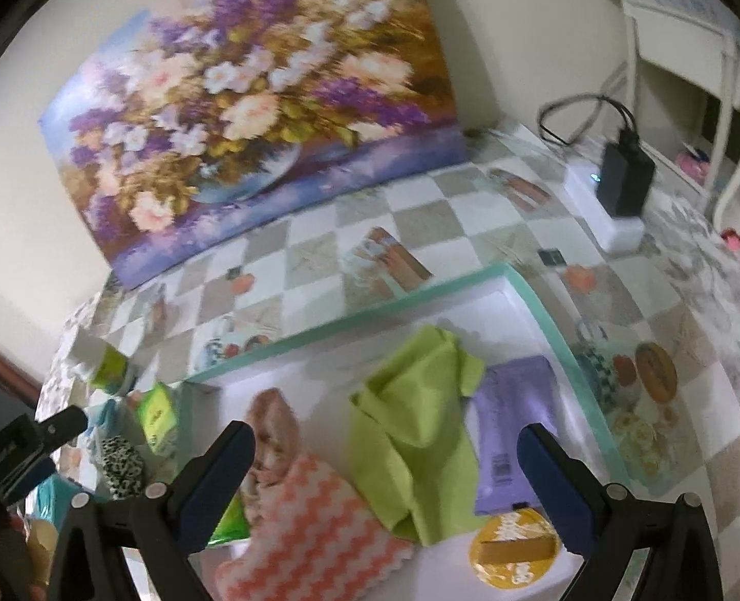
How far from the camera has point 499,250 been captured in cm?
26.5

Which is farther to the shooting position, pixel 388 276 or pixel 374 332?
pixel 388 276

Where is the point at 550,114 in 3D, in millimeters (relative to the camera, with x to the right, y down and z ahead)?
(286, -313, 387)

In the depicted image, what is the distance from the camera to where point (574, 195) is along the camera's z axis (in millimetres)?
283

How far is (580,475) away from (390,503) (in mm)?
125

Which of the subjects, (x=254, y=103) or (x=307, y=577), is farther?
(x=254, y=103)

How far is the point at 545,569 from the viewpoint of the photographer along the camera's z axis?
0.339 feet

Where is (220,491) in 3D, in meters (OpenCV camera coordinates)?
(-0.045, 0.055, 0.073)

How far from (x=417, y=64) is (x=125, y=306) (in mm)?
574

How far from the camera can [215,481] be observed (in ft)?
0.23

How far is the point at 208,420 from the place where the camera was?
0.794 feet

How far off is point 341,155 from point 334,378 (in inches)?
10.86

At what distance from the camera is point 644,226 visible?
21.3cm

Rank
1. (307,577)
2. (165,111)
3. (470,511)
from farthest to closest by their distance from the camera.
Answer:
(165,111) > (470,511) > (307,577)

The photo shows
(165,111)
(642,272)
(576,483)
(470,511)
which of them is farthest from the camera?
(165,111)

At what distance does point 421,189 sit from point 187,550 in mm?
379

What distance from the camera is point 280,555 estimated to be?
0.400 feet

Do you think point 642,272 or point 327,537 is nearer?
point 327,537

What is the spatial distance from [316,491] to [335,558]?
4.3cm

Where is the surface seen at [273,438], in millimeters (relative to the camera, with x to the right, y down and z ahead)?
(-59, 82, 170)

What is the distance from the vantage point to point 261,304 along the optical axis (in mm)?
311

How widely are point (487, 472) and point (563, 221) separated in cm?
25.5

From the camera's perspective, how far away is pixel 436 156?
1.213ft
